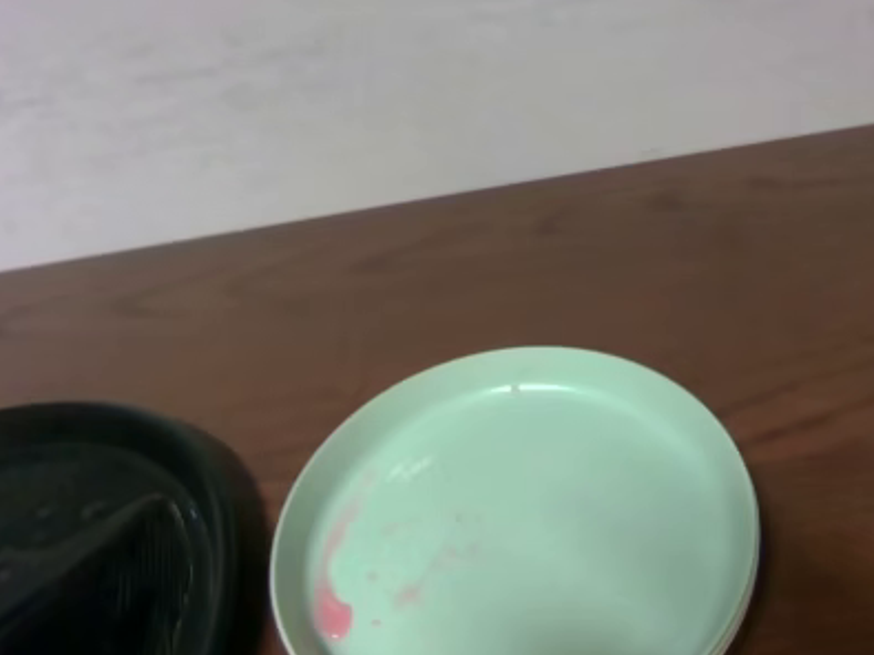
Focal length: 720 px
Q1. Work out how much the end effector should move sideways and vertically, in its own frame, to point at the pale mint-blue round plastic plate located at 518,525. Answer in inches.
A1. 0.1 in to the left; 5.8 in down

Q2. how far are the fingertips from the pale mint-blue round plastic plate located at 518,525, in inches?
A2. Roughly 8.5 in

